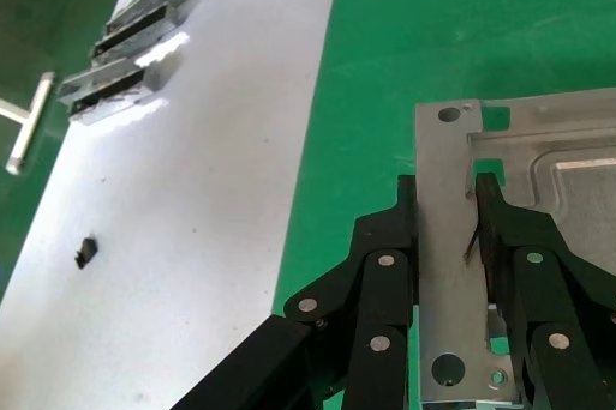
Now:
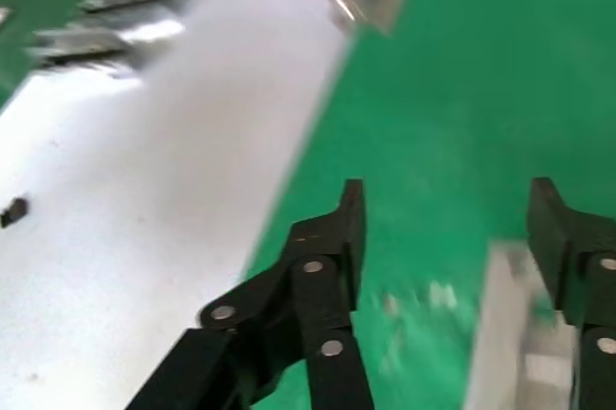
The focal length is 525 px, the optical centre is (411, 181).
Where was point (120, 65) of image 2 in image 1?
[141, 90]
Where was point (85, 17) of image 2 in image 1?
[103, 53]
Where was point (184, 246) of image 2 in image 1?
[238, 246]
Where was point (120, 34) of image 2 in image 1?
[135, 59]
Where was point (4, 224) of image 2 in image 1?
[81, 265]
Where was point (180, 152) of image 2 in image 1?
[214, 158]
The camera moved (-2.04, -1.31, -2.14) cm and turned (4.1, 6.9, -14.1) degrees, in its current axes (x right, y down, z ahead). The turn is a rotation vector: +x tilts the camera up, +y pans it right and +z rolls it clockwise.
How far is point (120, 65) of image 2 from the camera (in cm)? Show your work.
Same point in image 1: (141, 90)
Lens distortion: small
Without the rotation = (141, 90) rotated by (-4.1, -6.9, 14.1) degrees = (89, 49)
Shift in x = 89 − 120 = -31 px
Pixels from centre = 89 − 411 = -322 px
Depth = (focal length × move right − pixels from centre × move ahead) / shift = (525 × (-2.04) − (-322) × (-2.14)) / (-31) = (-1071 − 689.08) / (-31) = -1760.08 / (-31) = 56.8 cm
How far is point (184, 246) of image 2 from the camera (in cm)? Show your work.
Same point in image 1: (238, 246)
Lens distortion: small
Without the rotation = (238, 246) rotated by (-4.1, -6.9, 14.1) degrees = (147, 233)
Shift in x = 147 − 184 = -37 px
Pixels from centre = 147 − 411 = -264 px
Depth = (focal length × move right − pixels from centre × move ahead) / shift = (525 × (-2.04) − (-264) × (-2.14)) / (-37) = (-1071 − 564.96) / (-37) = -1635.96 / (-37) = 44.2 cm
